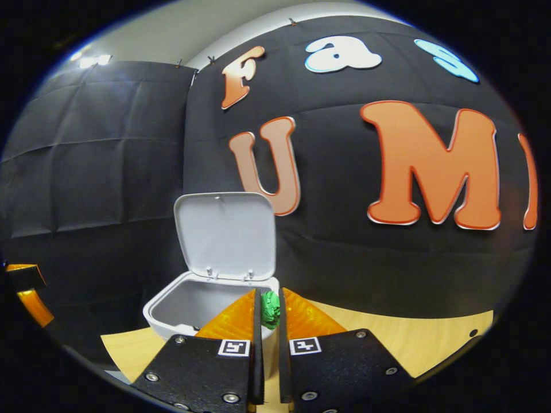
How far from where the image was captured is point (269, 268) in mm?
332

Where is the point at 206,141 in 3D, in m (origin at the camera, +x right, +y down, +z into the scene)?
(-0.301, -0.329, 0.723)

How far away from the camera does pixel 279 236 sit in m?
0.580

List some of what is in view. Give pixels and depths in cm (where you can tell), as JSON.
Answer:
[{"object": "bin", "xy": [193, 303], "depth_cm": 32.3}, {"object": "wooden table", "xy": [411, 341]}, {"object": "green crumpled paper ball", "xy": [270, 308], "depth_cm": 11.2}]

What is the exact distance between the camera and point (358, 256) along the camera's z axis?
431mm

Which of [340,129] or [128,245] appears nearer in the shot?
[340,129]

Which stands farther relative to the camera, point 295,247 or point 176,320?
point 295,247

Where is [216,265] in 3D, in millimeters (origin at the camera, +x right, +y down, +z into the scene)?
(-120, 137, 342)

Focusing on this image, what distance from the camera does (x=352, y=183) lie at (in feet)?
1.325

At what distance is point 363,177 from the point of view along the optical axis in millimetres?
382

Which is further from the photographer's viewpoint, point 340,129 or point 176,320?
point 340,129

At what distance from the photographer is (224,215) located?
0.323 meters

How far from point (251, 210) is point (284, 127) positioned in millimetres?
269

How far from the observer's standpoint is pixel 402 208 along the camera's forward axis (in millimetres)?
335

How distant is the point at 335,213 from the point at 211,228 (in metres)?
0.301

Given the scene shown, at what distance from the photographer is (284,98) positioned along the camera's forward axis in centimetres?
46.8

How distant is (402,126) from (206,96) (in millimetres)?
836

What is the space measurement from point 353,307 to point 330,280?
0.144 m
